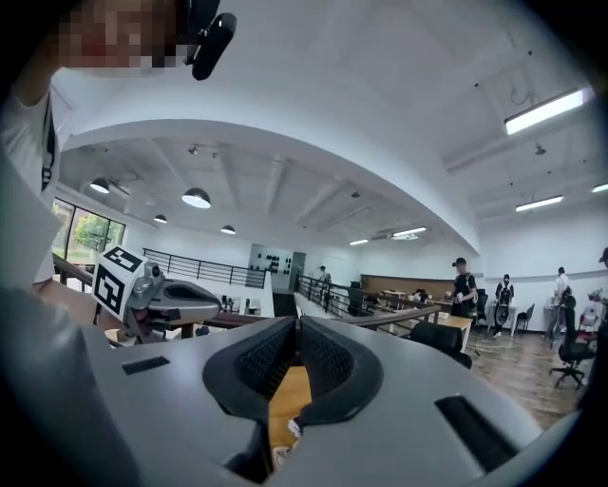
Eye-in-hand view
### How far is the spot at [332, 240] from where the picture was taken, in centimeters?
approx. 696.4 centimeters

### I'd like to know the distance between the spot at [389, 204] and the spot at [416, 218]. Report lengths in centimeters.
approx. 123.6 centimeters

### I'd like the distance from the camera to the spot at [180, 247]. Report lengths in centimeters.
approx. 514.6 centimeters

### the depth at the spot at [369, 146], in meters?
approx. 1.112 meters

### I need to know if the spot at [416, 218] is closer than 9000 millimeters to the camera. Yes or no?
yes

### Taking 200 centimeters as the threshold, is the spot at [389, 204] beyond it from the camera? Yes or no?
yes

